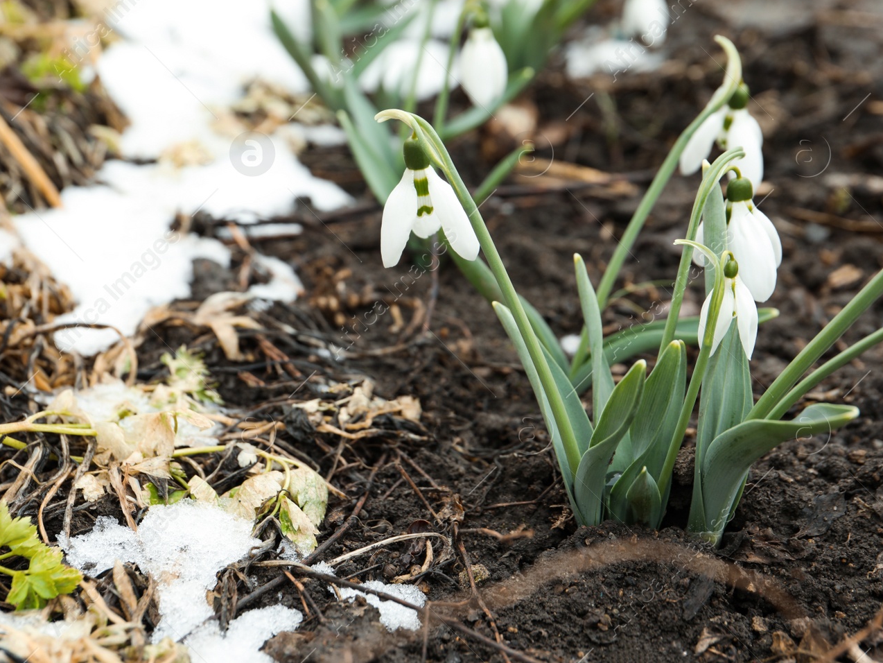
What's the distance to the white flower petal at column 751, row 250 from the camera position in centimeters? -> 26.4
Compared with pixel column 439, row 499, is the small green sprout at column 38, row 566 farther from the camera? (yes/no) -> No
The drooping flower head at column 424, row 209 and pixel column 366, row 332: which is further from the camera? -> pixel column 366, row 332
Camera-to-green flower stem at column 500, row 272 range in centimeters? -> 27.6
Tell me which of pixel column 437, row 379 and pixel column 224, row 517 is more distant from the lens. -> pixel column 437, row 379
